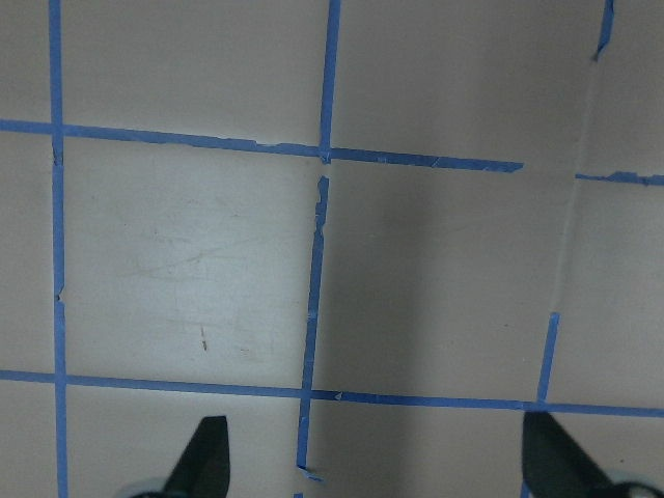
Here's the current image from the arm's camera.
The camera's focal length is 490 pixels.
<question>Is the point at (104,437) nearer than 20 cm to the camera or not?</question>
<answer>no</answer>
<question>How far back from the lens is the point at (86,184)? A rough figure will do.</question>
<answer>43 cm</answer>
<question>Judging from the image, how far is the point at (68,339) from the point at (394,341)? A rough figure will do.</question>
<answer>31 cm</answer>
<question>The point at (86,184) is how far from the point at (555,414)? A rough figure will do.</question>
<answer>51 cm</answer>
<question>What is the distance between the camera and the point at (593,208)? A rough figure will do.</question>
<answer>46 cm</answer>
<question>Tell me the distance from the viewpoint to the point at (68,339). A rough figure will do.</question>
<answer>46 cm</answer>
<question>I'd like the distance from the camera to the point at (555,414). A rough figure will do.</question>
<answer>50 cm</answer>
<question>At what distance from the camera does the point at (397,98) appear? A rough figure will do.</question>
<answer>43 cm</answer>
